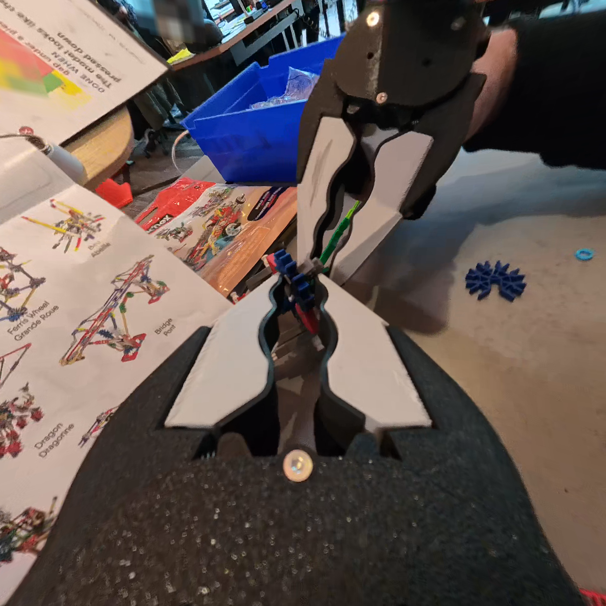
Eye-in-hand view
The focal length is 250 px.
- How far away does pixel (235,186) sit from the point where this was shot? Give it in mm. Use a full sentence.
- The estimated depth of pixel (235,186) from the camera is 407 mm.
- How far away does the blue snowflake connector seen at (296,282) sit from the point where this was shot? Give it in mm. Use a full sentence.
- The estimated depth of the blue snowflake connector seen at (296,282) from the camera is 132 mm.
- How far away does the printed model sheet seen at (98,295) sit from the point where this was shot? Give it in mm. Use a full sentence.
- The estimated depth of the printed model sheet seen at (98,295) from the camera is 113 mm.
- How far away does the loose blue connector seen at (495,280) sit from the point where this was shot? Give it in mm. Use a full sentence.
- The estimated depth of the loose blue connector seen at (495,280) from the camera is 199 mm.
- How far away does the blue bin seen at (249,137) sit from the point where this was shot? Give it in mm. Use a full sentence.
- The estimated depth of the blue bin seen at (249,137) from the camera is 343 mm.
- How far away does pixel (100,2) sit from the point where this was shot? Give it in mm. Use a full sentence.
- The estimated depth of pixel (100,2) from the camera is 3170 mm.
